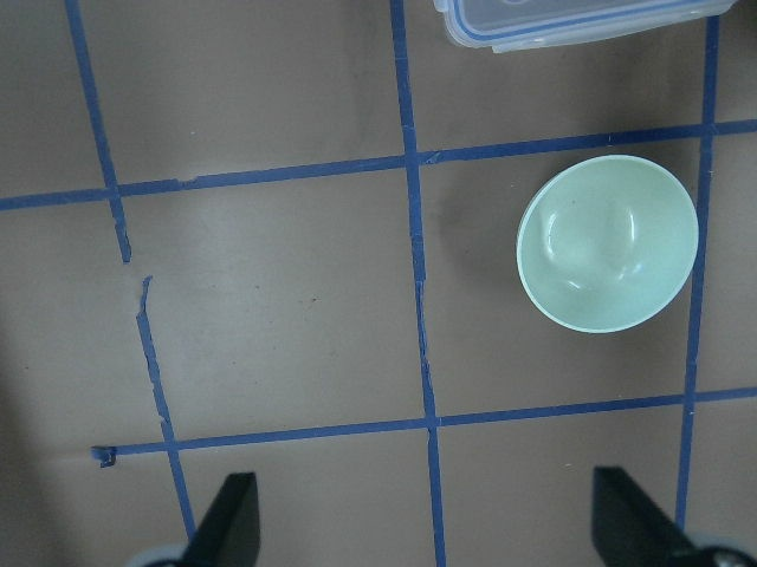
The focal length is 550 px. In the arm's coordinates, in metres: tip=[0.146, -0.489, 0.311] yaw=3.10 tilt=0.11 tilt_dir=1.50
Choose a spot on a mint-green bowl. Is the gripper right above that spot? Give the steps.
Mint-green bowl: at (608, 233)
Spot straight below the gripper: (396, 269)
Offset right in the picture ≈ 0.176 m
Offset up in the picture ≈ 0.029 m
Picture right, in the arm's axes = (cos(yaw), sin(yaw)) = (cos(3.10), sin(3.10)) = (-0.999, 0.042)
Picture up, in the arm's axes = (-sin(yaw), cos(yaw)) = (-0.042, -0.999)
Move = offset right · picture right + offset up · picture up = 0.176 · (-0.999, 0.042) + 0.029 · (-0.042, -0.999) = (-0.177, -0.022) m
Target = tip + move = (0.146, -0.489) + (-0.177, -0.022) = (-0.031, -0.511) m
Length of the move = √((-0.177)² + (-0.022)²) = 0.178 m
Lined up (within 0.02 m)? 0.178 ≥ 0.02, so no
